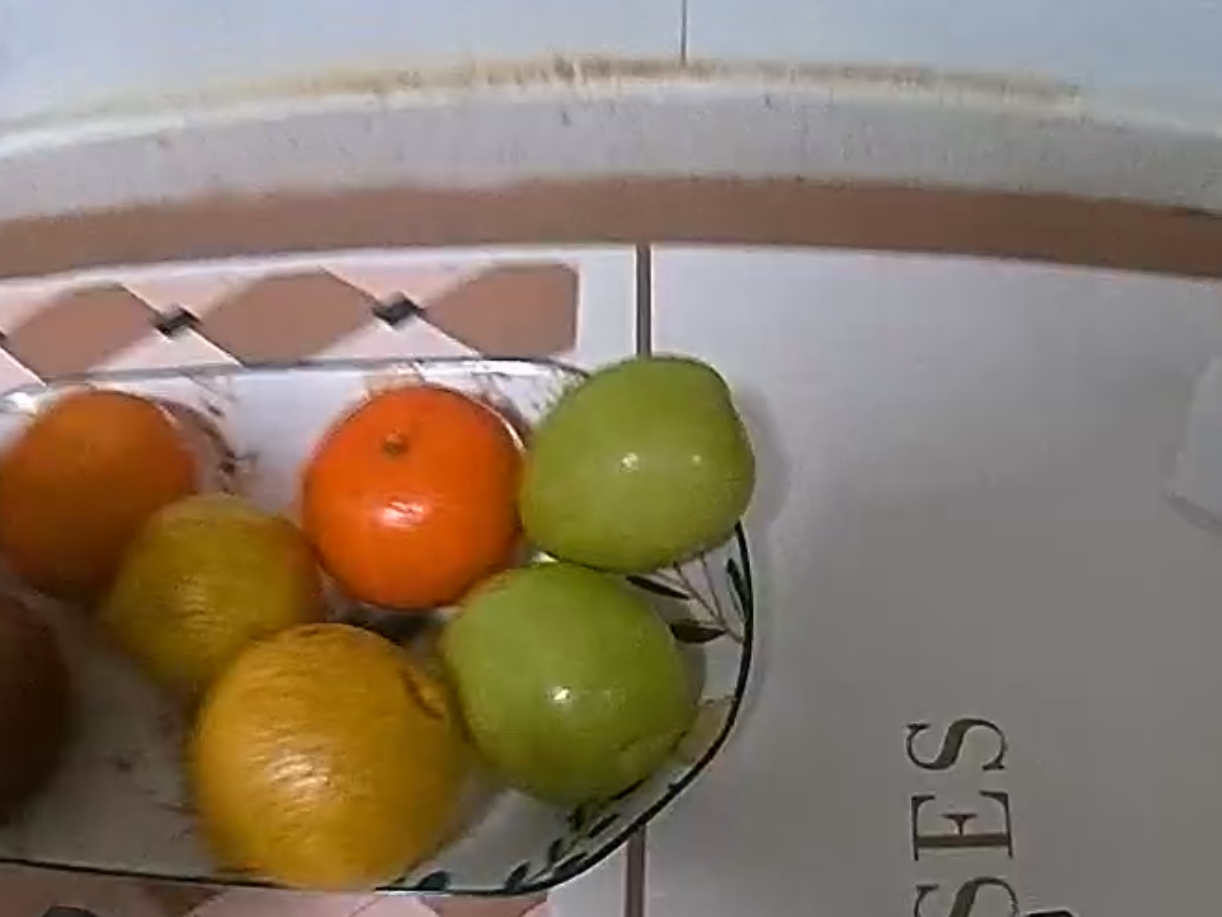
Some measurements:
<question>If the camera pans steadily, which direction, right or left, makes the lemon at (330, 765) drop out of view soonest?</question>
<answer>right</answer>
<question>Suppose the arm on whichever side of the frame is closer handles the lemon. Is that the right-side arm?</question>
<answer>no</answer>
